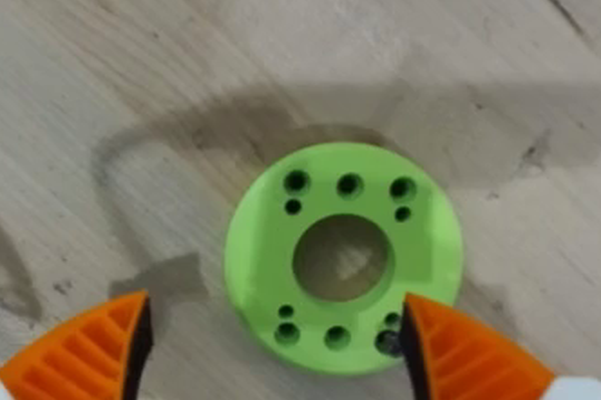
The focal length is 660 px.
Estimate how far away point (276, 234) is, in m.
0.25
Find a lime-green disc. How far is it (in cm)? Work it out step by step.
Position in the image: (341, 178)
Opposite edges: (260, 341), (421, 170)
Apparent size = sqrt((421 - 260)**2 + (341 - 170)**2) = 235 px
Physical size ~ 8.8 cm
Depth = focal length * physical size / apparent size = 660 * 8.8 / 235 = 24.7 cm
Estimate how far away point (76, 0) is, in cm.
24.6
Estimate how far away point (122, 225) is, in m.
0.27
